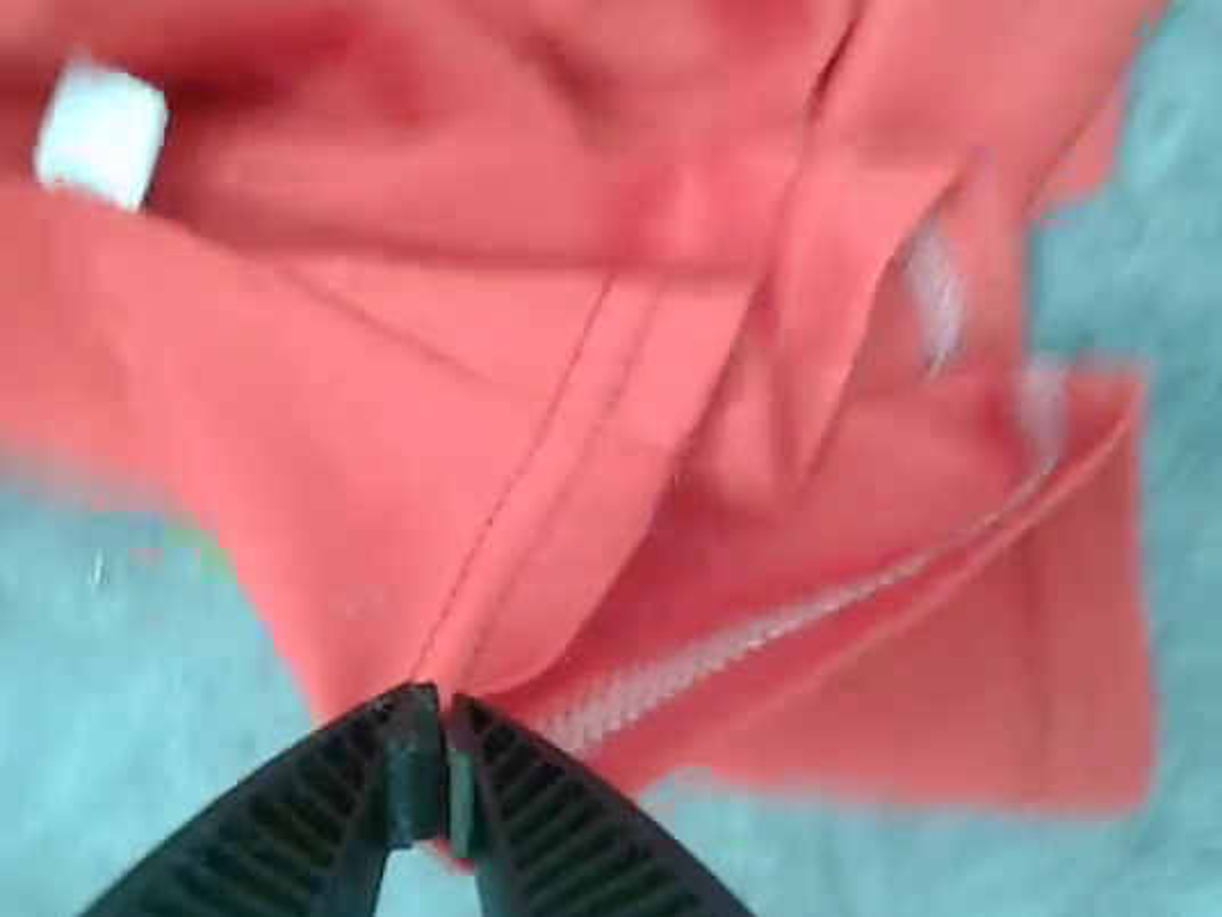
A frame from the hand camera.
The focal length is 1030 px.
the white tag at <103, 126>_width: 1.8 cm
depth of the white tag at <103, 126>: 15.4 cm
